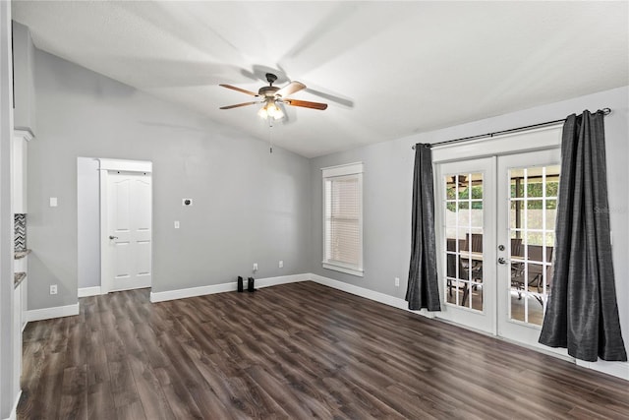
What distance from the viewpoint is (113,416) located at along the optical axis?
2354mm

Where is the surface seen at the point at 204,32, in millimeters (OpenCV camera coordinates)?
(-1060, -1711, 3244)

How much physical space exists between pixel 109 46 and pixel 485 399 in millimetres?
5182

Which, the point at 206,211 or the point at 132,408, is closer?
the point at 132,408

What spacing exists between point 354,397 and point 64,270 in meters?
4.33

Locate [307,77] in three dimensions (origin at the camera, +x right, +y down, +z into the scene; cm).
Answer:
(-8, -146, 369)

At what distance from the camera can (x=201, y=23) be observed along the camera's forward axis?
10.2 feet

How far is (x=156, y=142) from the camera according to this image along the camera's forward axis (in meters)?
5.29

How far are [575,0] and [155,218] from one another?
17.7 ft

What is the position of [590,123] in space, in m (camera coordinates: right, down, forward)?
(2.42, -0.76, 2.94)

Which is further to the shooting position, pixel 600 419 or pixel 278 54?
pixel 278 54

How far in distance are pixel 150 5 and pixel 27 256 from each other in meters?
3.51

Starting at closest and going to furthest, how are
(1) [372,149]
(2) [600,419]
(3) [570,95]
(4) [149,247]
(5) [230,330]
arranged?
(2) [600,419], (3) [570,95], (5) [230,330], (1) [372,149], (4) [149,247]

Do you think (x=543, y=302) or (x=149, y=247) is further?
(x=149, y=247)

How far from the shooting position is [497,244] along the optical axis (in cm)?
380

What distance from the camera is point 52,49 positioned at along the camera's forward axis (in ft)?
14.3

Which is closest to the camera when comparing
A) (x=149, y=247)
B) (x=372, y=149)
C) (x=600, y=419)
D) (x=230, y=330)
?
(x=600, y=419)

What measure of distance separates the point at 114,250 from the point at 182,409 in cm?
446

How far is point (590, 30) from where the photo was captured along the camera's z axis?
230cm

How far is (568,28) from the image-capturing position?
2.31 m

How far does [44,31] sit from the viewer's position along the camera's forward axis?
3881mm

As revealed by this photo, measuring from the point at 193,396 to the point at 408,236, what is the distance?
330 cm

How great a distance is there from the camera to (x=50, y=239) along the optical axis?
15.0 ft
